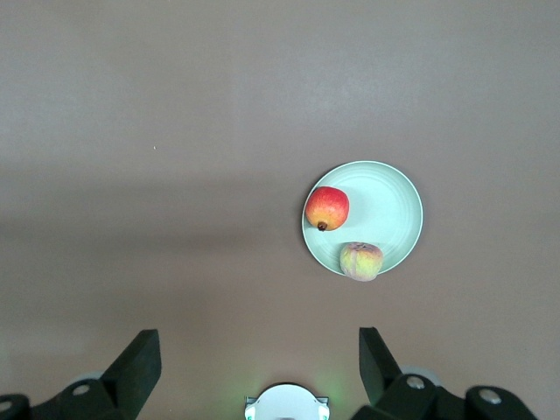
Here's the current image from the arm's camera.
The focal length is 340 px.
From where this photo was taken, how far away is the pomegranate (millimetres)? Roughly is fine. Just the number. 554
Point to the mint plate. (385,210)
